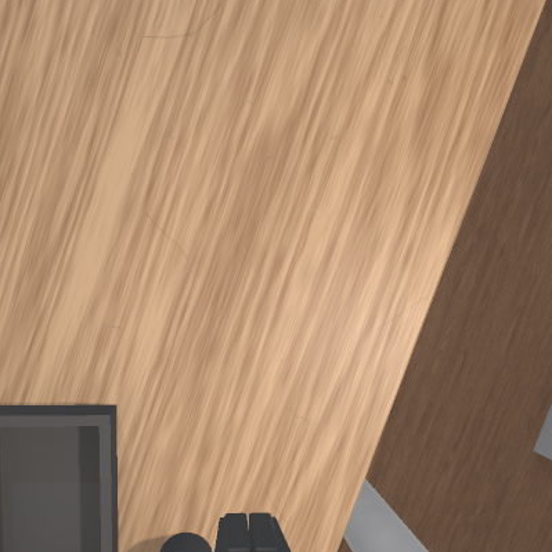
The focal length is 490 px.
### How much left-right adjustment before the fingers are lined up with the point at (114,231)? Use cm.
6.9 cm left

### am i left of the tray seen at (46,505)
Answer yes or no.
no

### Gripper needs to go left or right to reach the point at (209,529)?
left

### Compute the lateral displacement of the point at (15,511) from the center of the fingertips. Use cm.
13.3 cm left

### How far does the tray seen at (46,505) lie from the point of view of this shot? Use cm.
roughly 31.0 cm

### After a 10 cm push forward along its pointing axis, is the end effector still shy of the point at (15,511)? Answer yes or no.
yes

